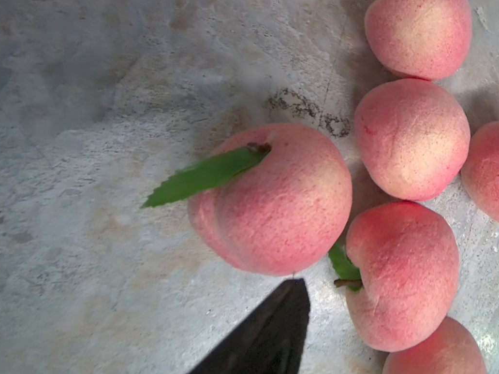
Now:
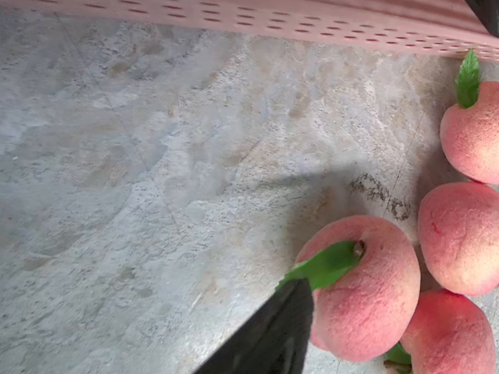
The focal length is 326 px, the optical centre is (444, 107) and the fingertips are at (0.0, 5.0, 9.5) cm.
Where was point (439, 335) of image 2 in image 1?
[384, 239]
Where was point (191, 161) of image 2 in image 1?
[50, 85]
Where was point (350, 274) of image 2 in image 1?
[246, 174]
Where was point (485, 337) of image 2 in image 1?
[441, 236]
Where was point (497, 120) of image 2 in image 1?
out of view
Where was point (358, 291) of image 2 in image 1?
[254, 189]
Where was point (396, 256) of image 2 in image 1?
[304, 151]
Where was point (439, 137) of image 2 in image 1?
[366, 38]
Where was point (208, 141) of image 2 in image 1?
[68, 61]
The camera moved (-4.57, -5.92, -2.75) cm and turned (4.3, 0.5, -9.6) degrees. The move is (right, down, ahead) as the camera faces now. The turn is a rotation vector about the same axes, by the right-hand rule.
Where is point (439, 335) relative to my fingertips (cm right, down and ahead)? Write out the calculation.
Same point in image 1: (384, 239)
Lens distortion: small
With the camera's turn undone = (384, 239) rotated by (-4.3, -0.5, 9.6) degrees = (355, 256)
Parallax in x = 355 − 439 = -84 px
Pixels from centre = 355 − 444 = -89 px
Depth = (focal length × move right − pixels from centre × move ahead) ÷ parallax = (326 × (-4.57) − (-89) × (-2.75)) ÷ (-84) = (-1489.82 − 244.75) ÷ (-84) = -1734.57 ÷ (-84) = 20.6 cm
Right of the camera ≈ -0.3 cm
Down from the camera ≈ 13.4 cm
Offset = (right, down, depth) − fingertips = (-0.3, 13.4, 20.6) − (0.0, 5.0, 9.5) = (-0.3, 8.4, 11.1) cm
Between the fingers? no
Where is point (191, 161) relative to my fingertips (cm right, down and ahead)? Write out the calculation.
Same point in image 1: (50, 85)
Lens distortion: small
With the camera's turn undone = (50, 85) rotated by (-4.3, -0.5, 9.6) degrees = (54, 44)
Parallax in x = 54 − 191 = -137 px
Pixels from centre = 54 − 444 = -390 px
Depth = (focal length × move right − pixels from centre × move ahead) ÷ parallax = (326 × (-4.57) − (-390) × (-2.75)) ÷ (-137) = (-1489.82 − 1072.5) ÷ (-137) = -2562.32 ÷ (-137) = 18.7 cm
Right of the camera ≈ -14.5 cm
Down from the camera ≈ 2.9 cm
Offset = (right, down, depth) − fingertips = (-14.5, 2.9, 18.7) − (0.0, 5.0, 9.5) = (-14.5, -2.1, 9.2) cm
Between the fingers? no
